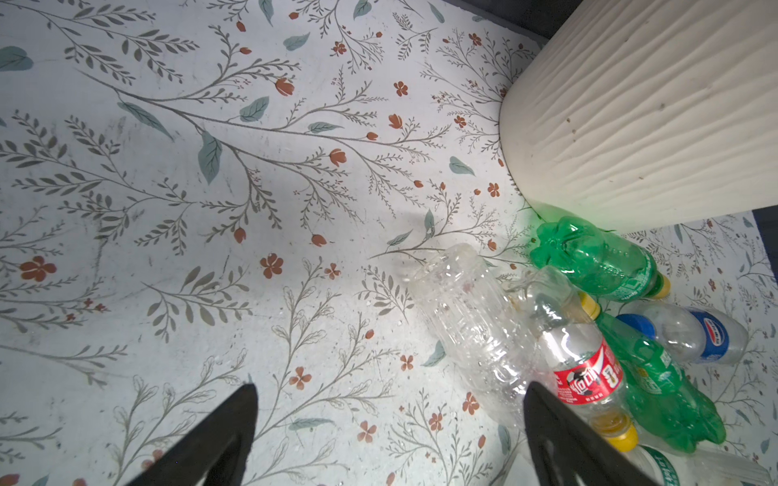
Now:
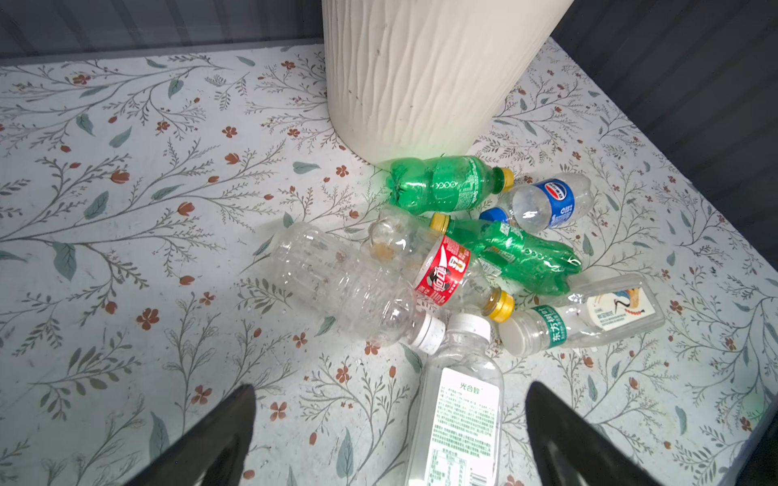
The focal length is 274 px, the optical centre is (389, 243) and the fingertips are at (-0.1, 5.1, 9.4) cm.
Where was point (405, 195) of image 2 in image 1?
[569, 260]
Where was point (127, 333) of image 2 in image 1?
[247, 272]
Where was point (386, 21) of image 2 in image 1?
[714, 84]
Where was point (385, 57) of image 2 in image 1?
[667, 117]
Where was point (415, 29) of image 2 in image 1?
[745, 114]
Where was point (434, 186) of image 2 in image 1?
[602, 267]
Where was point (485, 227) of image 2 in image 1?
[642, 343]
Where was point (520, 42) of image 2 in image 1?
out of view
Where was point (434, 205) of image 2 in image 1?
[587, 284]
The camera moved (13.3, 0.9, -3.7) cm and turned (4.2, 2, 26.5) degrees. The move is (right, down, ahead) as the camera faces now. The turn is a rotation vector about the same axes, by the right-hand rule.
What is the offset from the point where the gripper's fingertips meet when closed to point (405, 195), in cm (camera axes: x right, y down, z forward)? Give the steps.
Same point in image 1: (569, 260)
Lens distortion: small
Without the rotation = (569, 260) rotated by (-4.2, -2, -26.5) degrees = (549, 201)
Disparity in x = 549 - 405 = 144 px
Pixels from centre = 549 - 389 = 160 px
Depth = (focal length * move right - pixels from centre * move ahead) / disparity = (274 * 13.3 - 160 * (-3.7)) / 144 = (3644.2 - (-592)) / 144 = 4236.2 / 144 = 29.4 cm
Right of the camera: about 1.7 cm
Down from the camera: about -4.8 cm
Offset = (right, down, depth) - fingertips = (1.7, -4.8, 29.4) - (-0.1, 5.1, 9.4) = (1.8, -9.9, 20.0) cm
Between the fingers? no
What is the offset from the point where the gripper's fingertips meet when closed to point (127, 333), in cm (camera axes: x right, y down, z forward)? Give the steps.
Same point in image 1: (247, 272)
Lens distortion: small
Without the rotation = (247, 272) rotated by (-4.2, -2, -26.5) degrees = (266, 358)
Disparity in x = 266 - 127 = 139 px
Pixels from centre = 266 - 389 = -123 px
Depth = (focal length * move right - pixels from centre * move ahead) / disparity = (274 * 13.3 - (-123) * (-3.7)) / 139 = (3644.2 - 455.1) / 139 = 3189.1 / 139 = 22.9 cm
Right of the camera: about -22.1 cm
Down from the camera: about 7.1 cm
Offset = (right, down, depth) - fingertips = (-22.1, 7.1, 22.9) - (-0.1, 5.1, 9.4) = (-22.0, 2.0, 13.5) cm
Between the fingers? no
